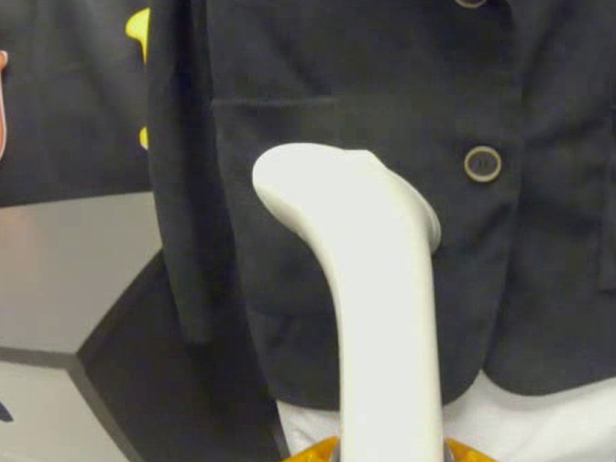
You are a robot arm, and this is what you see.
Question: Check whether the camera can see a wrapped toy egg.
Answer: No

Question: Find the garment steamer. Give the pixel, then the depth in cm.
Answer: 381,369, 12 centimeters

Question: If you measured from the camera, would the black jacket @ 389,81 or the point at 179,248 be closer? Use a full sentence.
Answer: Between the black jacket @ 389,81 and the point at 179,248, the one more in the foreground is the black jacket @ 389,81.

